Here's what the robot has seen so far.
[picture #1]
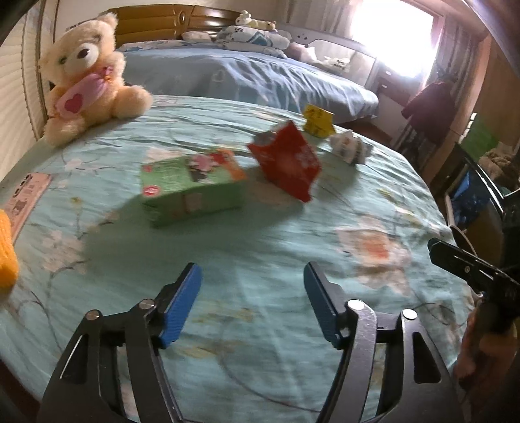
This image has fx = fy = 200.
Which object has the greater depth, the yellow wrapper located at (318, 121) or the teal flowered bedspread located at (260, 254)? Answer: the yellow wrapper
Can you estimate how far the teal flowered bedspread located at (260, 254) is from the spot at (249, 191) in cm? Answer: 6.8cm
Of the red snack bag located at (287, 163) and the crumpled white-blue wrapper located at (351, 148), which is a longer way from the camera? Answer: the crumpled white-blue wrapper
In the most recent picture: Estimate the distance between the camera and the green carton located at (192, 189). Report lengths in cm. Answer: 14.5cm
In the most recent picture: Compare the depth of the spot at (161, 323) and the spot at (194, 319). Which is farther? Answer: the spot at (194, 319)
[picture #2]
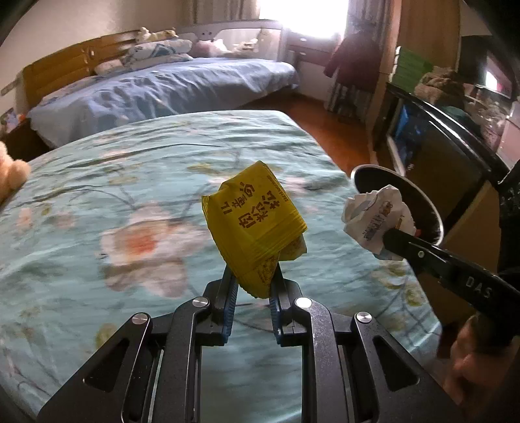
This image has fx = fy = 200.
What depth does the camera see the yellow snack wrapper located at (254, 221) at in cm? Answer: 9.9cm
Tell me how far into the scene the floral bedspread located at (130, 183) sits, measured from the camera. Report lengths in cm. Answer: 21.9cm
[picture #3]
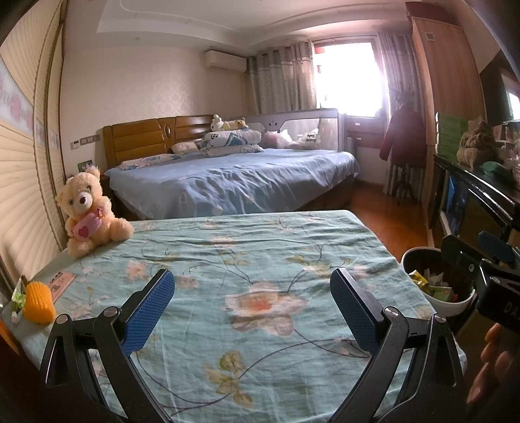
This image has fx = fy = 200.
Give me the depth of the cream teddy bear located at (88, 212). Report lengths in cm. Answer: 36.8cm
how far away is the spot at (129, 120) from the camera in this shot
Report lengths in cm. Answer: 200.9cm
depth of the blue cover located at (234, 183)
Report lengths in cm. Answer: 73.5cm
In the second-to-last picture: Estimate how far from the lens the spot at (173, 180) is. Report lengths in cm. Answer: 22.5cm
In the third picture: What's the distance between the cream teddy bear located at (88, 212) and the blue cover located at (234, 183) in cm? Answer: 50.7cm
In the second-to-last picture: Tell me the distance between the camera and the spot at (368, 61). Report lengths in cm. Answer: 128.3cm
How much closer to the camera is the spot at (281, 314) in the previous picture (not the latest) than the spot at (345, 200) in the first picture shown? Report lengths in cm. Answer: 14.6cm
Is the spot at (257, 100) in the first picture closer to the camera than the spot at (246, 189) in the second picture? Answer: no
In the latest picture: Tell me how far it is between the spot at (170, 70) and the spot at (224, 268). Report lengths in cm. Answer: 306.5cm
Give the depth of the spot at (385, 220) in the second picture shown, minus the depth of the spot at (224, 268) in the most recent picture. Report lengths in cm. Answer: -20.6cm
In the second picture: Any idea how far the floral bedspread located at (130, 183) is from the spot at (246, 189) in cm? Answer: 19.0cm
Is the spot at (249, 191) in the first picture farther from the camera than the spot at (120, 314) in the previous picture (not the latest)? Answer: yes
